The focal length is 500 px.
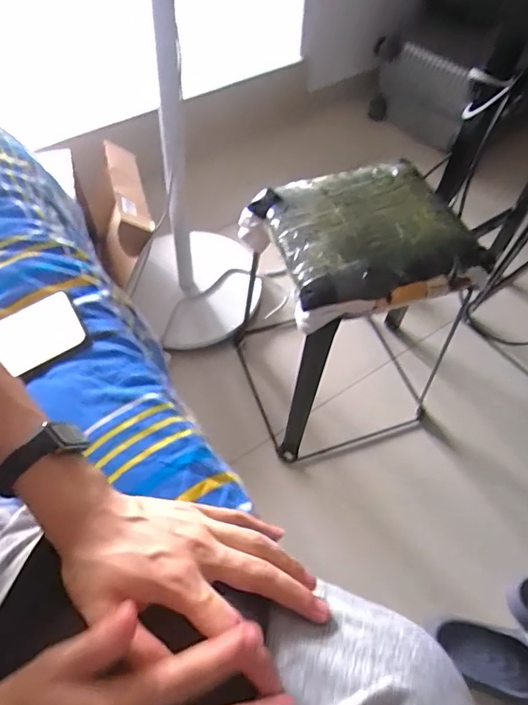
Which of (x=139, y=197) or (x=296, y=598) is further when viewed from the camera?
(x=139, y=197)

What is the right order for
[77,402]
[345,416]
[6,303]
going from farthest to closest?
[345,416] > [6,303] > [77,402]

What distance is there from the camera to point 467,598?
89.8 cm

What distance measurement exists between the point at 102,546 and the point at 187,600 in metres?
0.065

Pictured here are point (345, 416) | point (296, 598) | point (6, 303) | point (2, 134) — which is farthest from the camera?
point (345, 416)

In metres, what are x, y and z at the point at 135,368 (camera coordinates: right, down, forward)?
(-0.140, 0.017, 0.539)

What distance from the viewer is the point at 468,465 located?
40.08 inches

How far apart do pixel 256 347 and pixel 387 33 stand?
3.025ft

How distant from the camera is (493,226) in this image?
3.530ft

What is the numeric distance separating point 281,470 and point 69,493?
2.376 ft

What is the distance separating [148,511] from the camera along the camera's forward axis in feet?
1.124

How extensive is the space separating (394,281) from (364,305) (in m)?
0.051

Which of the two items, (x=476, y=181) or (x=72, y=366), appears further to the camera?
(x=476, y=181)

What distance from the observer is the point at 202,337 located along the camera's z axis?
3.716 ft

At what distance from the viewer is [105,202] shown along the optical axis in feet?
3.906

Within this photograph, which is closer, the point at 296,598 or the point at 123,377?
the point at 296,598

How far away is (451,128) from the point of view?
1.461 meters

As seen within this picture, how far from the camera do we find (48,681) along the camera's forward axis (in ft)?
0.878

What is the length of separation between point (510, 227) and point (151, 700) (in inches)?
47.71

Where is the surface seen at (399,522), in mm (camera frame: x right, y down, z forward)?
(269, 337, 985)

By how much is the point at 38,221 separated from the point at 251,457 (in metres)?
0.613

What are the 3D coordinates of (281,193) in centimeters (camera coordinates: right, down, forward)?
(2.7, -25.3, 79.0)

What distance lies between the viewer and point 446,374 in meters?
1.096
